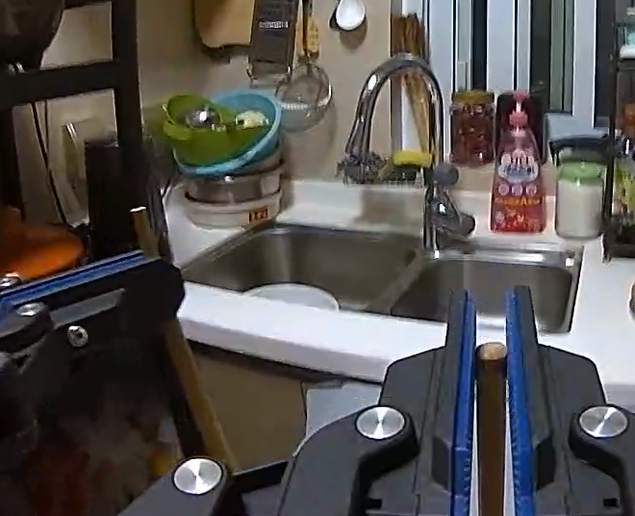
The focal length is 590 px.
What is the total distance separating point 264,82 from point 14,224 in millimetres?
760

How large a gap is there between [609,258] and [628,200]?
0.356ft

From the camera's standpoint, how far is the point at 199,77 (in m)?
1.433

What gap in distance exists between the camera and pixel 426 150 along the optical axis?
107.4 cm

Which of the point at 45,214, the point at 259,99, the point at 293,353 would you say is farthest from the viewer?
the point at 259,99

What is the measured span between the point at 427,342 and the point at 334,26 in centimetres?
77.8

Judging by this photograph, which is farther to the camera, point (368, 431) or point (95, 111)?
point (95, 111)

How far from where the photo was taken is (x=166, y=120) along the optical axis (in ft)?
3.800

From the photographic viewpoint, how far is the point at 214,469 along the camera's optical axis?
0.244 ft

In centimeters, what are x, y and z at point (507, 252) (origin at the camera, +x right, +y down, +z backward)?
(35.7, -0.7, -107.8)

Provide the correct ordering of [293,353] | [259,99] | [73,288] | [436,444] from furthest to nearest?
[259,99] → [293,353] → [73,288] → [436,444]

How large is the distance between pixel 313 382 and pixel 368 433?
752mm

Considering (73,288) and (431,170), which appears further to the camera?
(431,170)

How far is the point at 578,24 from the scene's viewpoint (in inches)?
42.11

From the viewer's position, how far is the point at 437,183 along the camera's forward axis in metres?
1.077

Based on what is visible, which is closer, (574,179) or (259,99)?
(574,179)

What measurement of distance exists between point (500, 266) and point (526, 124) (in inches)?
11.12

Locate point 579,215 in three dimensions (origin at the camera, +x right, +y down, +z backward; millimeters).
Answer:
(497, -76, -1046)

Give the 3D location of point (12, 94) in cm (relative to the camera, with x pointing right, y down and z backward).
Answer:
(-35.7, -16.1, -58.9)

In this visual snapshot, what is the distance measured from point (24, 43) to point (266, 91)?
0.760m

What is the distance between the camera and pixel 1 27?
600 millimetres

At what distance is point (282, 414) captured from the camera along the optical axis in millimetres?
871

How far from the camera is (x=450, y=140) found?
1188mm
